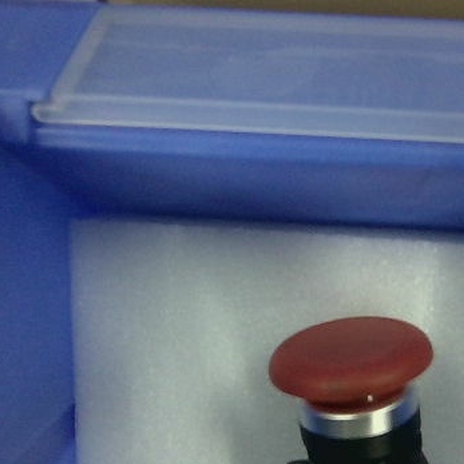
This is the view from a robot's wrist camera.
1. What gripper opening do I need for the red button @ (346,364)? Use a full sentence.
The red button @ (346,364) is approximately 1.5 inches in width.
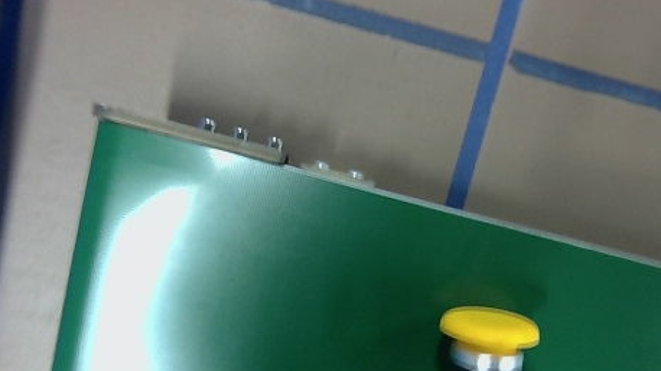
2. What gripper opening do I need for the yellow cap @ (497,332)? Use a full sentence.
The yellow cap @ (497,332) is approximately 0.8 inches in width.
